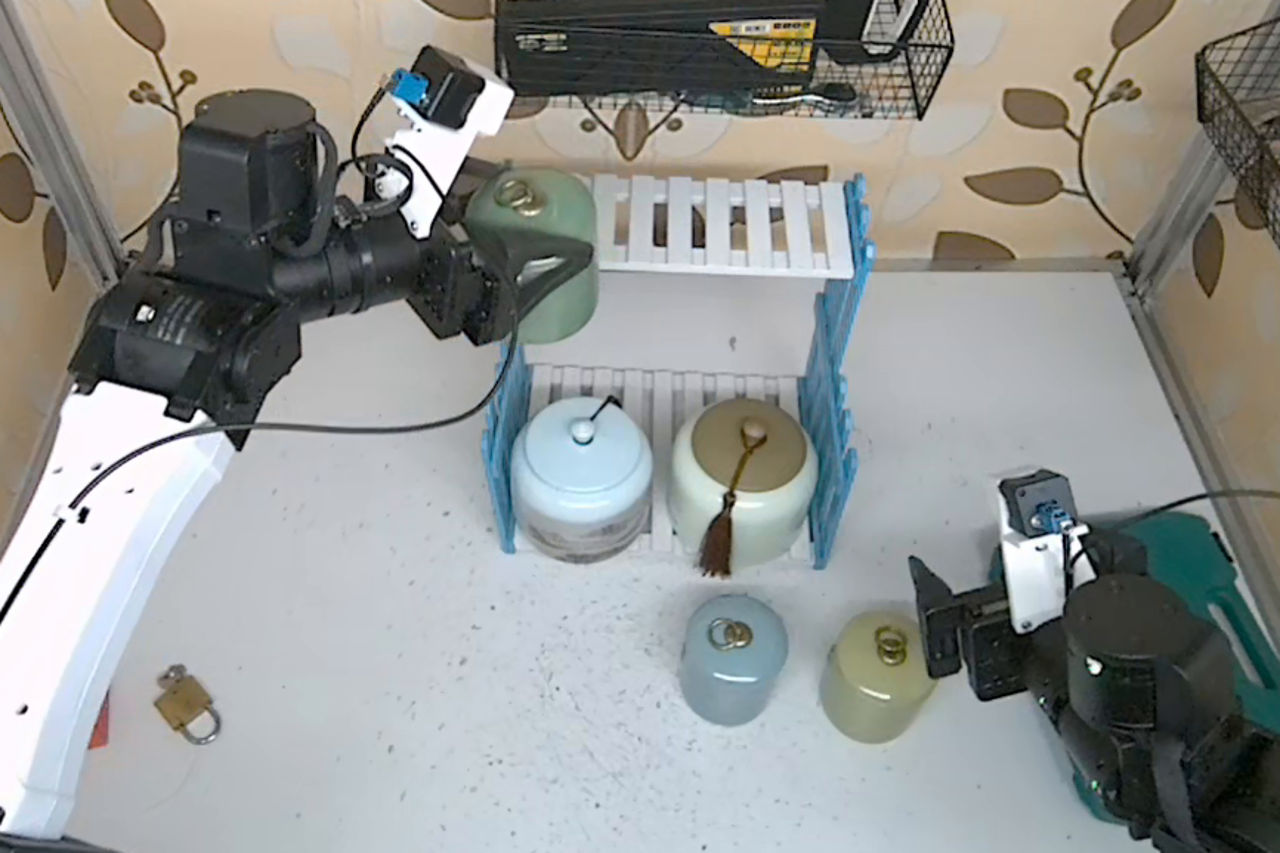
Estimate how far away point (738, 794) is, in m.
0.865
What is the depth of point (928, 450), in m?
1.080
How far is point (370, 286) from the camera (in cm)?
57.7
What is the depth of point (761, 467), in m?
0.913
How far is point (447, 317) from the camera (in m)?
0.593
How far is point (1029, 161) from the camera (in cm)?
113.6
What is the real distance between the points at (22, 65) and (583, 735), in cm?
81.1
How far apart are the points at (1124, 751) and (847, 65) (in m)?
0.615
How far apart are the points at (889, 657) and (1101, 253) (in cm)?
66.4
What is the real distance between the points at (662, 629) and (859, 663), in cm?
17.9
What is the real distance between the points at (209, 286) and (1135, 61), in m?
0.933
